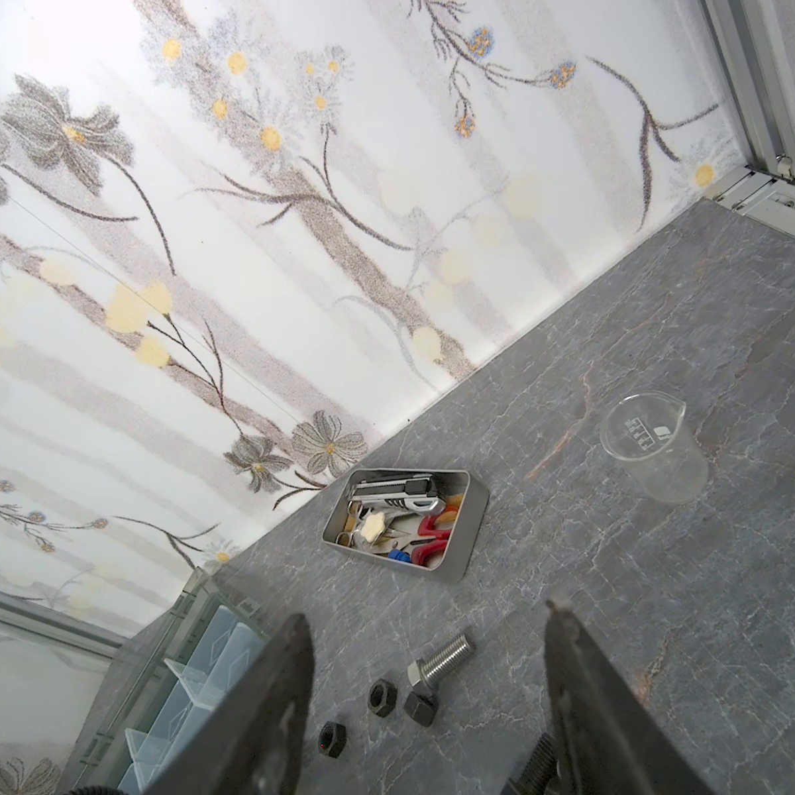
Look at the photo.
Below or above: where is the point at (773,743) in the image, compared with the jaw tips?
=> Below
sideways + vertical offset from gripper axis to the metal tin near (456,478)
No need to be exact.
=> Right: 33 millimetres / down: 182 millimetres
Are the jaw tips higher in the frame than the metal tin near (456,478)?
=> No
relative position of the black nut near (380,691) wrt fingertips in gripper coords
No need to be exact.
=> Left: 34 millimetres / down: 279 millimetres / forward: 154 millimetres
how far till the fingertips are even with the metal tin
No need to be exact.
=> 282 millimetres
